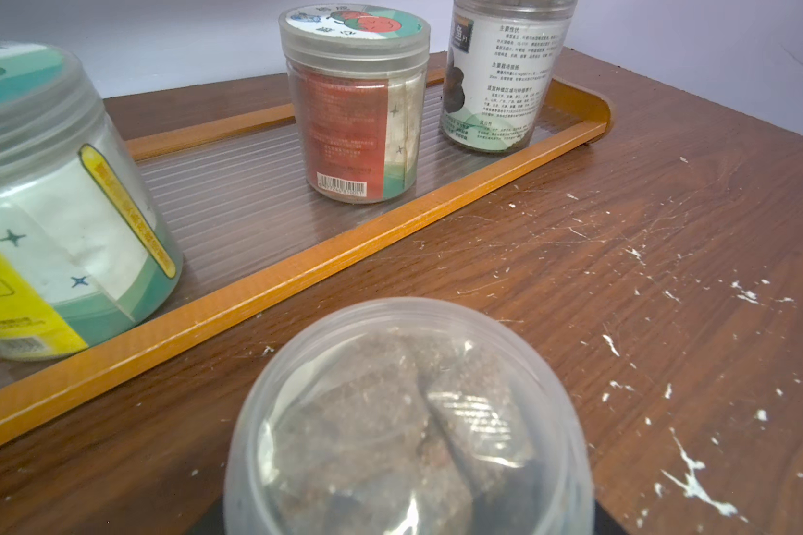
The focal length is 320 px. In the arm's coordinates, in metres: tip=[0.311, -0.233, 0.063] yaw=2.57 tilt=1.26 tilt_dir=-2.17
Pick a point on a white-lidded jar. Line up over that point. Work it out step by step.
White-lidded jar: at (512, 7)
Spot straight below the gripper: (395, 495)
Gap right in the picture ~ 0.066 m
Gap up in the picture ~ 0.226 m
Picture right, in the arm's axes = (cos(yaw), sin(yaw)) = (cos(2.57), sin(2.57)) = (-0.841, 0.541)
Picture up, in the arm's axes = (-sin(yaw), cos(yaw)) = (-0.541, -0.841)
Move = gap right * picture right + gap up * picture up = 0.066 * (-0.841, 0.541) + 0.226 * (-0.541, -0.841) = (-0.178, -0.154) m
Target = tip + move = (0.311, -0.233) + (-0.178, -0.154) = (0.133, -0.387) m
Length of the move = sqrt((-0.178)**2 + (-0.154)**2) = 0.235 m
Lined up to begin with (within 0.02 m)? 0.235 >= 0.02, so no
